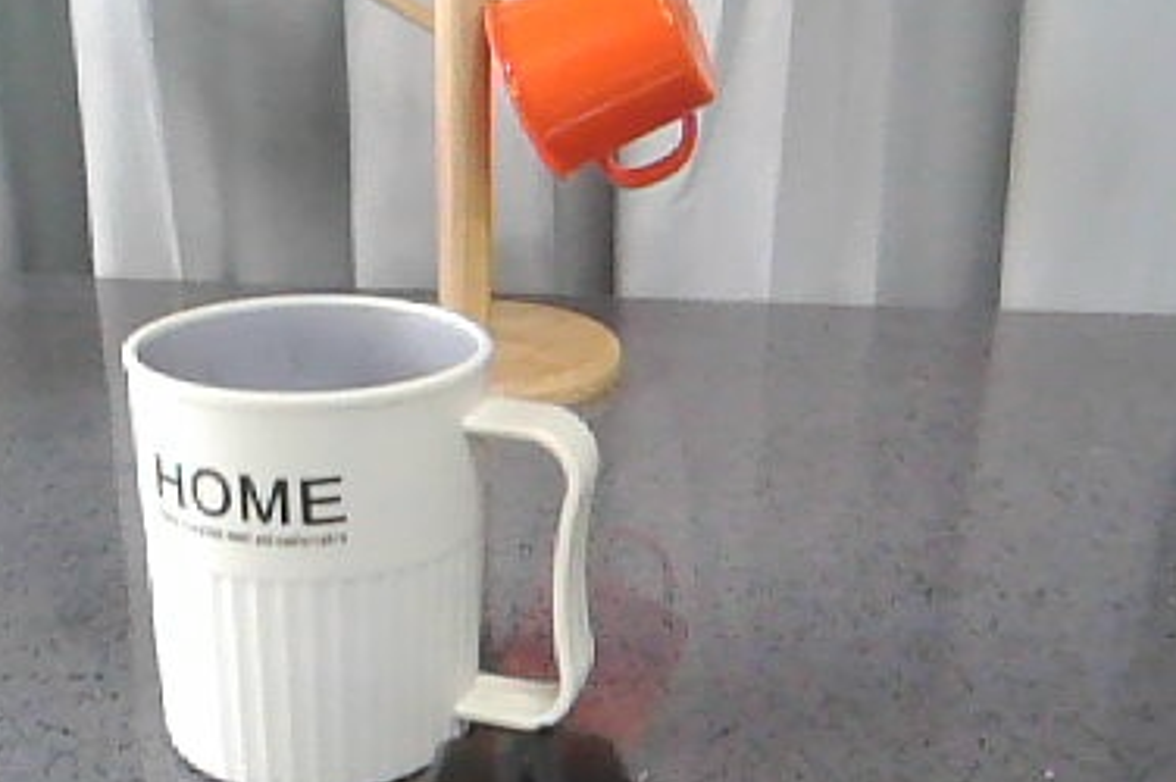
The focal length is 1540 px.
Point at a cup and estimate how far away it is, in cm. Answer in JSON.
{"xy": [311, 426], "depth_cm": 31.2}
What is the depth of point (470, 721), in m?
0.365
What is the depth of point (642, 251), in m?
0.750
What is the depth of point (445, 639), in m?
0.349
